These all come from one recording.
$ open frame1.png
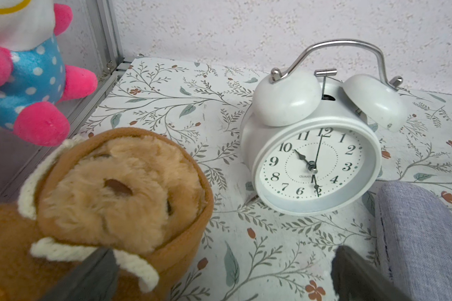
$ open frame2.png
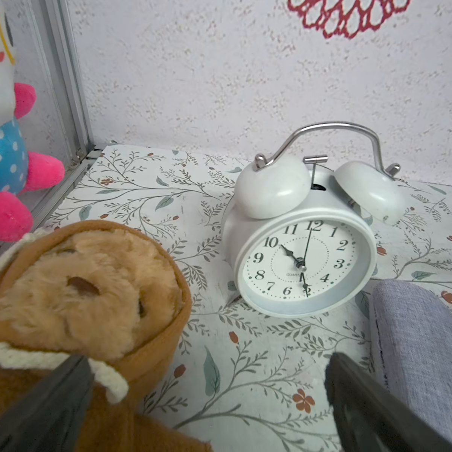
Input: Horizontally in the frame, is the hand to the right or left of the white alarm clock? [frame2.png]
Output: Left
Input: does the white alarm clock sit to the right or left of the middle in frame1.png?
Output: Right
